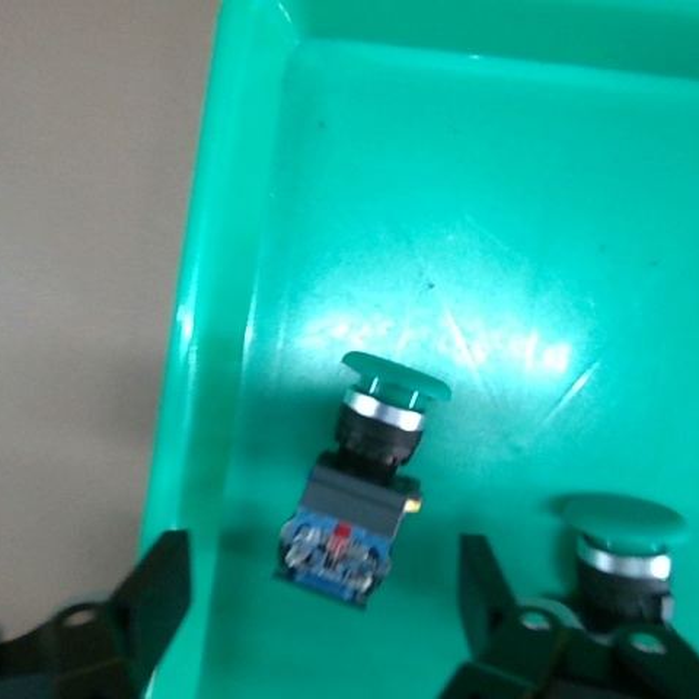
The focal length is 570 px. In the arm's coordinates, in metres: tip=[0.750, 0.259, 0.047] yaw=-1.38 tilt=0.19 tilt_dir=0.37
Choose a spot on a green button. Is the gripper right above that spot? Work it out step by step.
Green button: at (372, 466)
Going straight down, the gripper lands at: (334, 542)
Error right in the image ≈ 0.013 m
Error up in the image ≈ 0.023 m
Image right, in the arm's axes = (cos(yaw), sin(yaw)) = (cos(-1.38), sin(-1.38)) = (0.190, -0.982)
Image up, in the arm's axes = (-sin(yaw), cos(yaw)) = (0.982, 0.190)
Move = error right · image right + error up · image up = 0.013 · (0.190, -0.982) + 0.023 · (0.982, 0.190) = (0.025, -0.008) m
Goal = tip + move = (0.750, 0.259) + (0.025, -0.008) = (0.775, 0.251) m
Length of the move = √(0.025² + (-0.008)²) = 0.026 m
Lined up (within 0.02 m)? 0.026 ≥ 0.02, so no
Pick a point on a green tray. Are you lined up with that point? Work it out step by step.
Green tray: at (552, 188)
Going straight down, the gripper lands at: (334, 542)
Error right in the image ≈ 0.083 m
Error up in the image ≈ 0.124 m
Image right, in the arm's axes = (cos(yaw), sin(yaw)) = (cos(-1.38), sin(-1.38)) = (0.190, -0.982)
Image up, in the arm's axes = (-sin(yaw), cos(yaw)) = (0.982, 0.190)
Move = error right · image right + error up · image up = 0.083 · (0.190, -0.982) + 0.124 · (0.982, 0.190) = (0.138, -0.058) m
Goal = tip + move = (0.750, 0.259) + (0.138, -0.058) = (0.888, 0.201) m
Length of the move = √(0.138² + (-0.058)²) = 0.150 m
Lined up (within 0.02 m)? 0.150 ≥ 0.02, so no
